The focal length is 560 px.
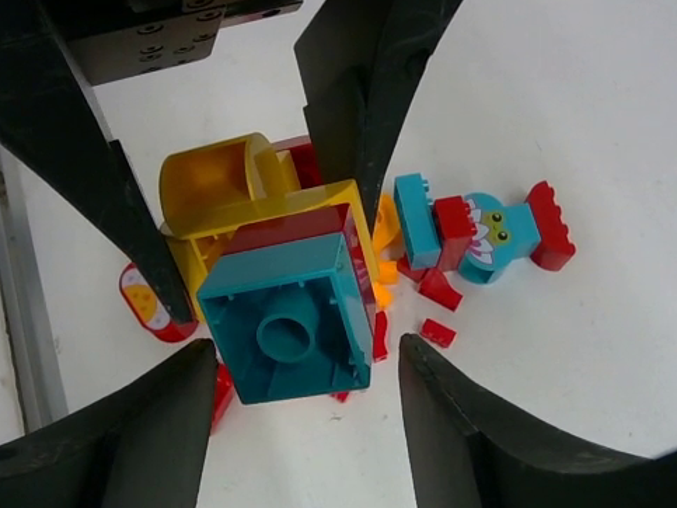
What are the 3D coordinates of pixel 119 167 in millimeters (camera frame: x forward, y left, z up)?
(129, 51, 20)

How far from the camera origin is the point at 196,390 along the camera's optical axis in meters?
0.127

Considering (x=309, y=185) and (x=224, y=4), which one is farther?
(x=309, y=185)

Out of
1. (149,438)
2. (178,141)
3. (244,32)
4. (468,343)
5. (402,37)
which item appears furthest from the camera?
(244,32)

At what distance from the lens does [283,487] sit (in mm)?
371

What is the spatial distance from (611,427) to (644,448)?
0.024 metres

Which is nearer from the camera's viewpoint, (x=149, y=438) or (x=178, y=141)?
(x=149, y=438)

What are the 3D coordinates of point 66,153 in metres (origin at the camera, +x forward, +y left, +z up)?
(0.118, 0.058, 0.022)

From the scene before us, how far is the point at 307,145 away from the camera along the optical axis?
0.225 meters

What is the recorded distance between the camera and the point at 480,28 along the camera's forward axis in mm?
522

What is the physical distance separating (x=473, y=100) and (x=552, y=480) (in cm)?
47.7

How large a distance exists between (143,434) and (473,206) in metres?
0.356

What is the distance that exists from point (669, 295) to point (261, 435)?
319 mm

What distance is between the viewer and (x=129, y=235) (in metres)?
0.144

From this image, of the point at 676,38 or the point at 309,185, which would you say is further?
the point at 676,38

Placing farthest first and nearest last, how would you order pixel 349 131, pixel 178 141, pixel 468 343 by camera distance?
pixel 178 141
pixel 468 343
pixel 349 131

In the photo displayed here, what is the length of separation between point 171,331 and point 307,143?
22.8cm

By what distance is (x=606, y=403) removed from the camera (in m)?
0.387

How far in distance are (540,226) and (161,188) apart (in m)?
0.304

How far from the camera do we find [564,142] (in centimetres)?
47.1

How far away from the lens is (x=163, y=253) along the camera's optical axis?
15.4 cm

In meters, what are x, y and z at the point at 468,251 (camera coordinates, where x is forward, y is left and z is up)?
(0.401, -0.093, 0.001)

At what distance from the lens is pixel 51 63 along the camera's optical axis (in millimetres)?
95
